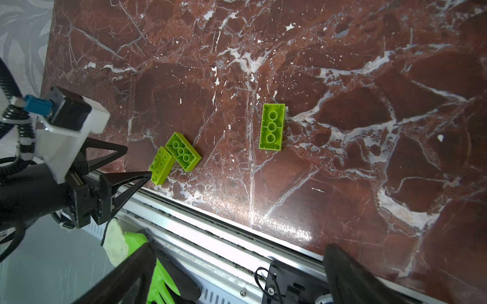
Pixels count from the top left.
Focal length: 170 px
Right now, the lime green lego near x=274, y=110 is 20.6 centimetres from the gripper tips.
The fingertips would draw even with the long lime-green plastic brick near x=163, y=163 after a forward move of 21.9 centimetres.
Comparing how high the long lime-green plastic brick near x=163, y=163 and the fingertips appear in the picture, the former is higher.
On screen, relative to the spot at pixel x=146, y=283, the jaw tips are higher.
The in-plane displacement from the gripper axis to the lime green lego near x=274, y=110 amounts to 6.0 centimetres to the right and 2.5 centimetres up.
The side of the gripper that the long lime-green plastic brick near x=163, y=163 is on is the left.
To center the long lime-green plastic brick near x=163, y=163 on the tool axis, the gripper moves 13.4 centimetres to the left and 7.3 centimetres down.
